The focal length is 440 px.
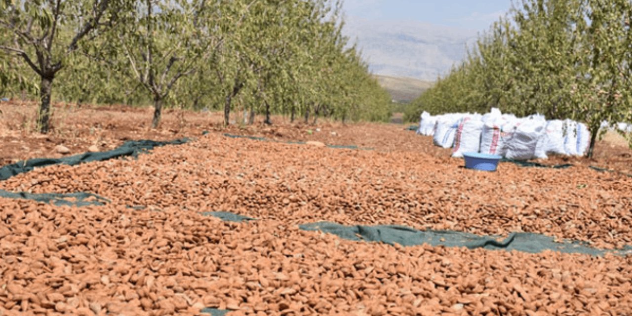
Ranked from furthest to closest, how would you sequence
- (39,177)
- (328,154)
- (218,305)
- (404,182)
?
(328,154) → (404,182) → (39,177) → (218,305)

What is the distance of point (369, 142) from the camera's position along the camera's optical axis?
13562mm

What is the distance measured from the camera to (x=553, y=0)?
13391mm

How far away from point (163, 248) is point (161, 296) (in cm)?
76

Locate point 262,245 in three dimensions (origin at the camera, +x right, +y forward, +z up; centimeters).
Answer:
(-43, 358, -71)

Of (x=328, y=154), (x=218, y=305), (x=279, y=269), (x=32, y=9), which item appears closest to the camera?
(x=218, y=305)

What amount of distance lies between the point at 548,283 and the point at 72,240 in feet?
11.6

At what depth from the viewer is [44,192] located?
4789 mm

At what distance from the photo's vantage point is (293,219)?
4.68 m

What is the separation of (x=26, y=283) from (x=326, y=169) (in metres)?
4.74

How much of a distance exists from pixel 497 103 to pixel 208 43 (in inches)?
556

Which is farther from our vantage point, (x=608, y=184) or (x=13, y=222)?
(x=608, y=184)

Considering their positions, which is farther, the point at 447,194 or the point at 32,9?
the point at 447,194

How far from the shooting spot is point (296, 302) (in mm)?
2748

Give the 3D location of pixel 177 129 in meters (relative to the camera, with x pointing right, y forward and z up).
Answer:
(-3.31, 10.56, 0.69)

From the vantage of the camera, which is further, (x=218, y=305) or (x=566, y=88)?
(x=566, y=88)

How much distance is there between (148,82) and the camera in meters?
10.2

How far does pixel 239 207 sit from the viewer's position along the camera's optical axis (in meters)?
4.96

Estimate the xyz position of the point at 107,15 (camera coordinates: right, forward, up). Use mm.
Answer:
(-3677, 7785, 2525)

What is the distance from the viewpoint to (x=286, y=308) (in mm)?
2707

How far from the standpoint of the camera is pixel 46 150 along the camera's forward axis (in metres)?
6.60

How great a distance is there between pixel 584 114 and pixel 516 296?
23.6 ft

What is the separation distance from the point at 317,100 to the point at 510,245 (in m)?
12.6
